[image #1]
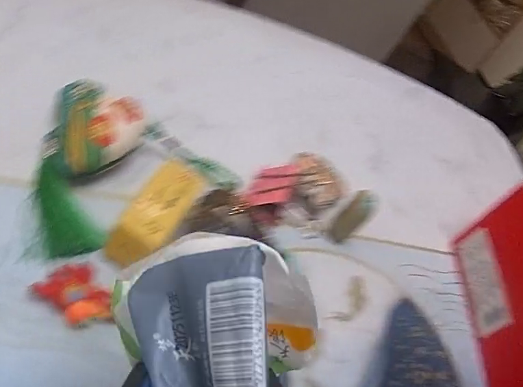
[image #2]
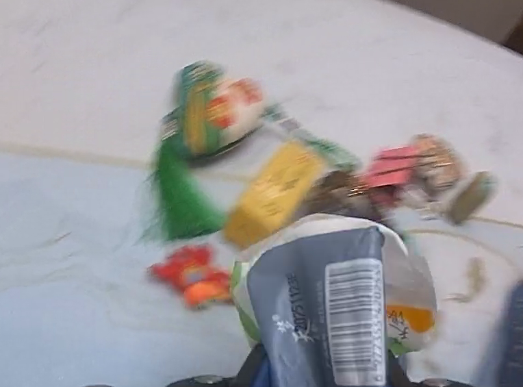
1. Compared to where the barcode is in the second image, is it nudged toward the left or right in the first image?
left
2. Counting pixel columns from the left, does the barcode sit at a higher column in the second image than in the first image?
yes
